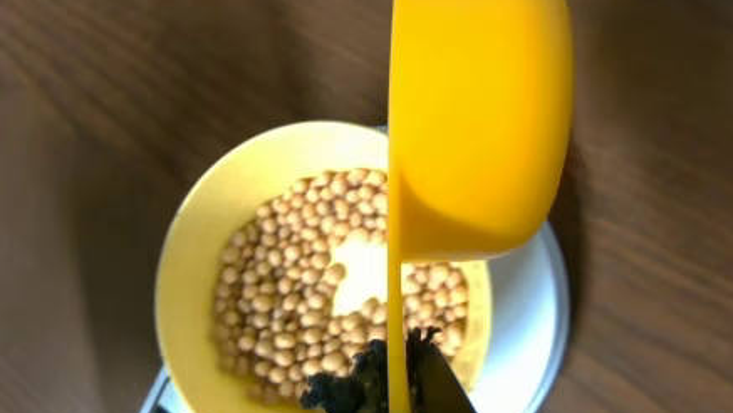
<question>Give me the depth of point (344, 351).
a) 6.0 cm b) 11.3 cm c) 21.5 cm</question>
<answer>c</answer>
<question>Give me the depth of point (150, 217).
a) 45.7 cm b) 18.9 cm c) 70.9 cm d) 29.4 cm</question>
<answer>d</answer>
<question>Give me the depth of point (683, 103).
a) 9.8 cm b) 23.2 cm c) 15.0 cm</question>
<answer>b</answer>
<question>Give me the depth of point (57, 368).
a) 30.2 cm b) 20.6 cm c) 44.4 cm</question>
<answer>a</answer>
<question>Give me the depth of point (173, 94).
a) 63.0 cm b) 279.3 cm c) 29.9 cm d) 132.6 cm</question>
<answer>c</answer>
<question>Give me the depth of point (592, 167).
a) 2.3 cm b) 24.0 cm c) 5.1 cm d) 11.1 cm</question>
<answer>b</answer>
